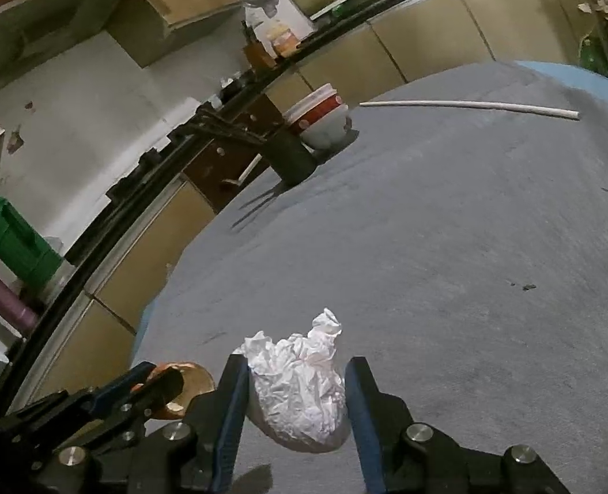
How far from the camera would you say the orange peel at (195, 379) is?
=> 20.5 centimetres
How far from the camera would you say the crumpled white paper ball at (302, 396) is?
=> 11.7 centimetres
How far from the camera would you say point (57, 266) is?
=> 73.8 centimetres
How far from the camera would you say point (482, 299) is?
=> 23.8 centimetres
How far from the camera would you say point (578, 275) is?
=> 19.1 centimetres
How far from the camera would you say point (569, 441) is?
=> 12.7 centimetres
